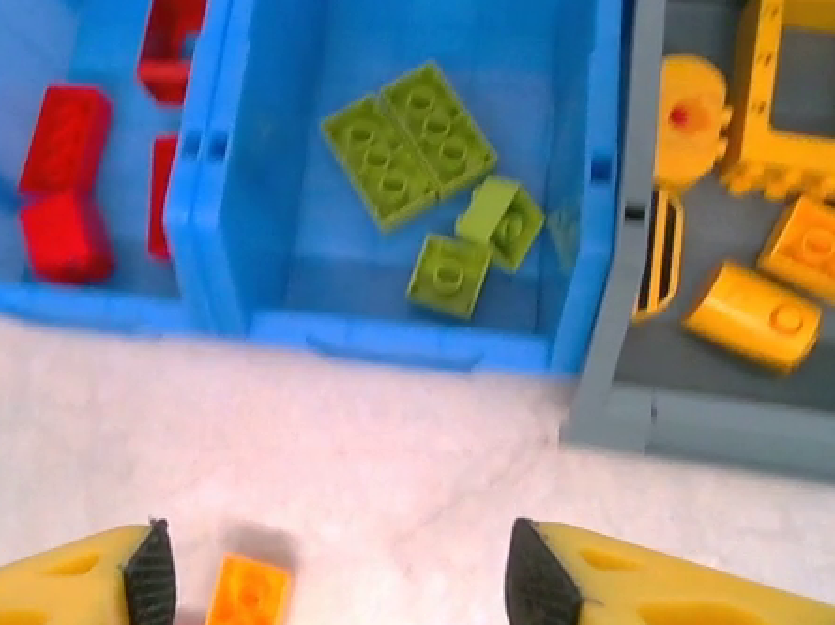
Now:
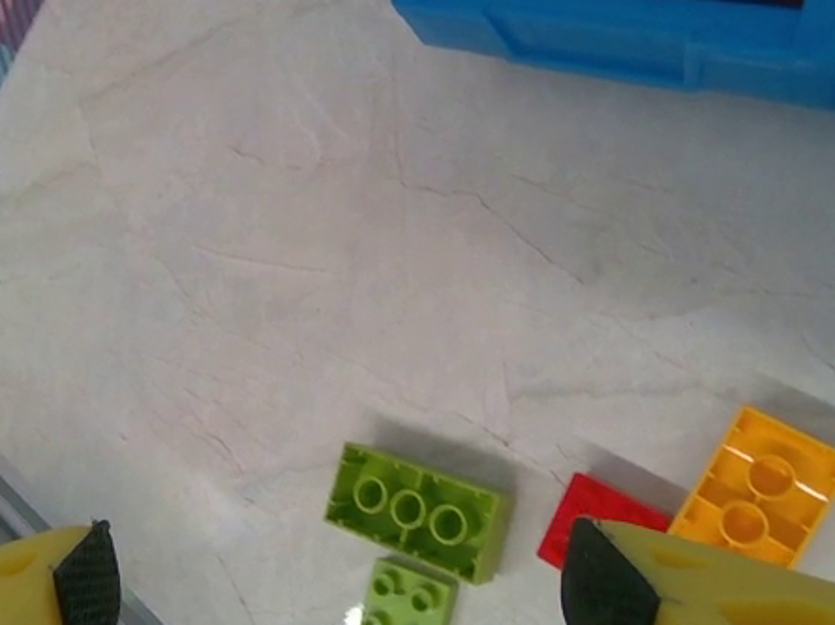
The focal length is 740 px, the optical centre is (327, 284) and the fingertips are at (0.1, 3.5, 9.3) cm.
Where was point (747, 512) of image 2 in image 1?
[239, 623]
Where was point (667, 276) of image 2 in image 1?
[177, 463]
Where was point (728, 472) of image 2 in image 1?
[225, 599]
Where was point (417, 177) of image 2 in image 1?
out of view
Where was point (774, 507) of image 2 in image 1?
[254, 616]
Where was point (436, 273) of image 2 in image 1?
[14, 494]
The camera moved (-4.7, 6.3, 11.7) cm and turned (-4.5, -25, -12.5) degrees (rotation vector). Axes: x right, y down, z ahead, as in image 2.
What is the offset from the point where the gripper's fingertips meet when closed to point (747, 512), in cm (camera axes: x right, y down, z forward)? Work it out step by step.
In image 1: (239, 623)
Lens distortion: small
Corrected for the turn = (239, 623) rotated by (4.5, 25, 12.5) degrees = (499, 570)
Shift in x = 499 − 747 = -248 px
Pixels from centre = 499 − 327 = 172 px
Depth = (focal length × move right − pixels from centre × move ahead) ÷ shift = (740 × (-4.7) − 172 × 11.7) ÷ (-248) = (-3478 − 2012.4) ÷ (-248) = -5490.4 ÷ (-248) = 22.1 cm
Right of the camera ≈ 12.7 cm
Down from the camera ≈ 6.9 cm
Offset = (right, down, depth) − fingertips = (12.7, 6.9, 22.1) − (0.1, 3.5, 9.3) = (12.6, 3.4, 12.8) cm
Is that point where the fingertips would close? no
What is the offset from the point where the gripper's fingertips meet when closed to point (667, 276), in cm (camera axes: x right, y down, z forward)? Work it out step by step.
In image 1: (177, 463)
Lens distortion: small
Corrected for the turn = (177, 463) rotated by (4.5, 25, 12.5) degrees = (474, 401)
Shift in x = 474 − 667 = -193 px
Pixels from centre = 474 − 327 = 147 px
Depth = (focal length × move right − pixels from centre × move ahead) ÷ shift = (740 × (-4.7) − 147 × 11.7) ÷ (-193) = (-3478 − 1719.9) ÷ (-193) = -5197.9 ÷ (-193) = 26.9 cm
Right of the camera = (x − centre x) × depth ÷ focal length = (667 − 327) × 26.9 ÷ 740 = 12.4 cm
Down from the camera = (y − centre y) × depth ÷ focal length = (276 − 284) × 26.9 ÷ 740 = -0.3 cm
Offset = (right, down, depth) − fingertips = (12.4, -0.3, 26.9) − (0.1, 3.5, 9.3) = (12.3, -3.8, 17.6) cm
Is that point where the fingertips would close? no
